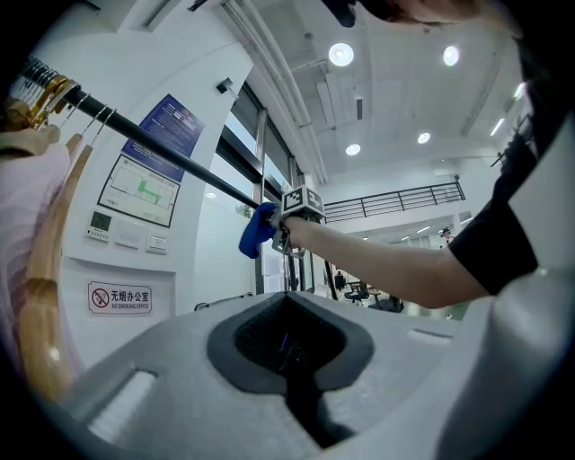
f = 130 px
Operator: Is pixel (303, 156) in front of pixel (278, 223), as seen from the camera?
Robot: no
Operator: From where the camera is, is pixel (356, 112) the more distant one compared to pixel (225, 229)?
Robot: yes
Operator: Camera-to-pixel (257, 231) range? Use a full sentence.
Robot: Relative to the camera, pixel (257, 231) sits at a depth of 0.38 m.
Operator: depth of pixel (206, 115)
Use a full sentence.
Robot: Pixel (206, 115) appears at a camera distance of 0.65 m.
